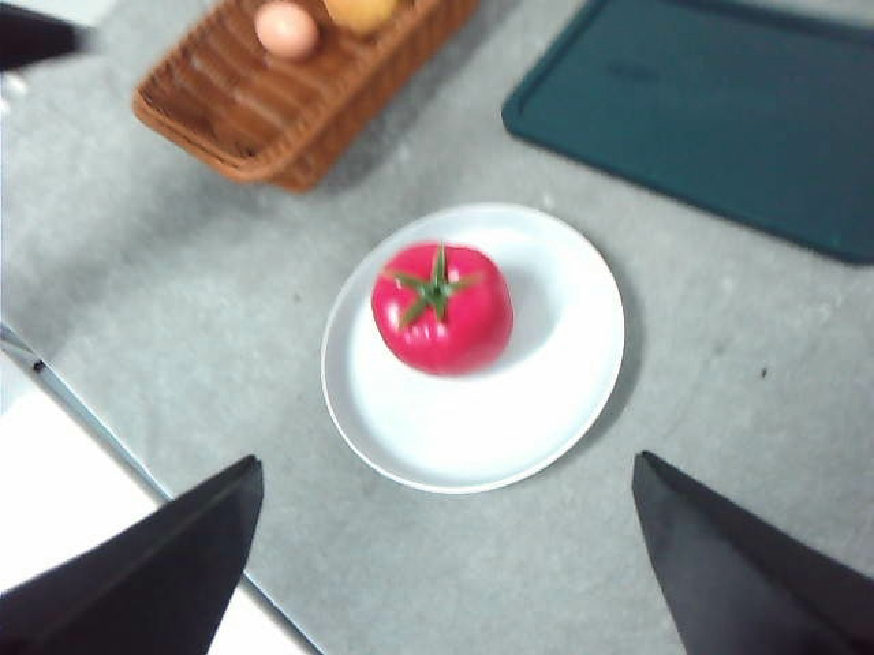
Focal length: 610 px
What about the tomato at <441, 306>, within 40cm of the jaw tips?
yes

Lateral shift needed to align the end effector with the white plate at <481, 430> (cm)?
right 1.9cm

Distance from the jaw tips to the white plate at <481, 430> along the approach axis (cm)?
about 20.2cm

